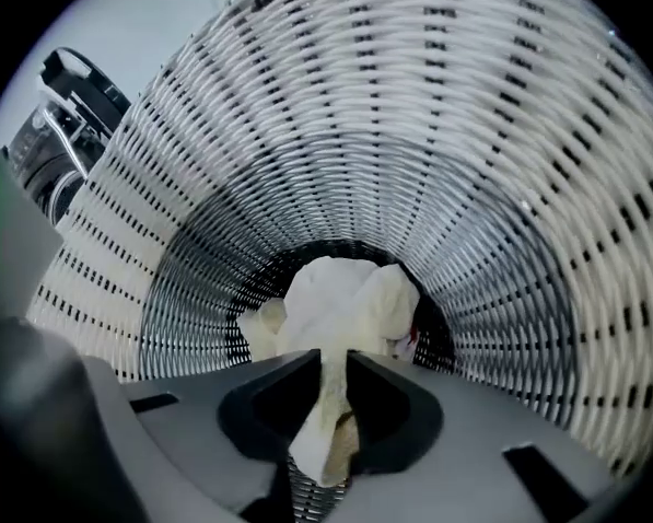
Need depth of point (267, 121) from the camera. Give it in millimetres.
118 millimetres

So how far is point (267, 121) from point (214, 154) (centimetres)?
6.7 centimetres

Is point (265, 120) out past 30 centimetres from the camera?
nope

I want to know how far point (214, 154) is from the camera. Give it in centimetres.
13.8 centimetres

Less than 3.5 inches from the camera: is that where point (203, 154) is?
nope

